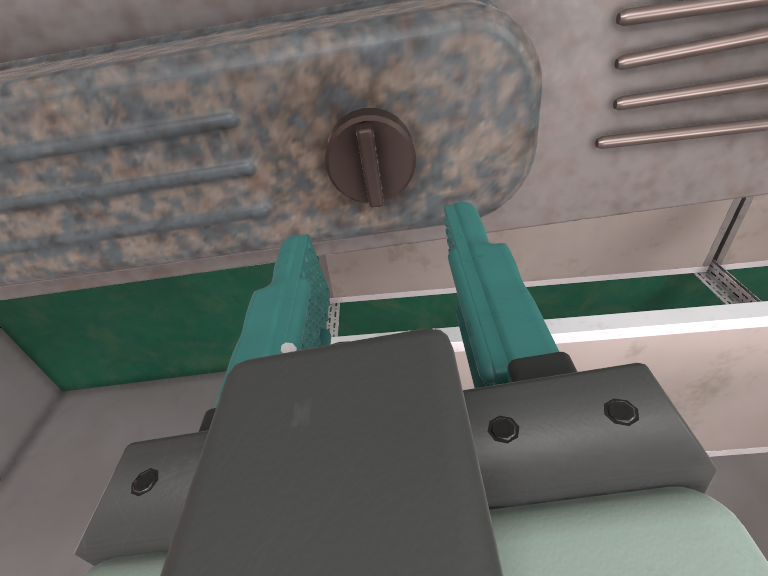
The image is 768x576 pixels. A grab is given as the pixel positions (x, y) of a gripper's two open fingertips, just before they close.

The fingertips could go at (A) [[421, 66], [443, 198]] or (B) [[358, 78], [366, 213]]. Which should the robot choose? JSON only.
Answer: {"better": "B", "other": "misses"}

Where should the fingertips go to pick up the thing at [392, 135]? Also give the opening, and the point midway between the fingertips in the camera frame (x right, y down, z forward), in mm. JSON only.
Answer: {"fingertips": [[306, 153], [434, 150]], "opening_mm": 70, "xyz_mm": [-7, -74, 231]}

